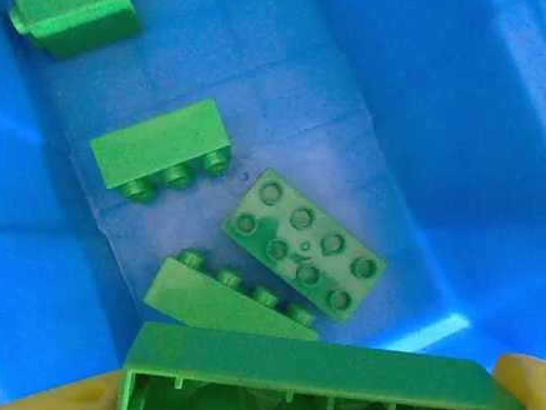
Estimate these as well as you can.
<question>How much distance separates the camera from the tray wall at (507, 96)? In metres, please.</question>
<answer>0.122 m</answer>
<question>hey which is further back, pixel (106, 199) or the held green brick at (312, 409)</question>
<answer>Pixel (106, 199)</answer>
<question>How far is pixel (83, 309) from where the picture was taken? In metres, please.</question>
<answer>0.156 m</answer>
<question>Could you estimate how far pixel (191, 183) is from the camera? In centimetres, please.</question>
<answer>21.3 cm</answer>
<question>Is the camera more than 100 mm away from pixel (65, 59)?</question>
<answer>Yes</answer>
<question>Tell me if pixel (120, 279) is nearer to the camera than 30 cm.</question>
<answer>Yes</answer>
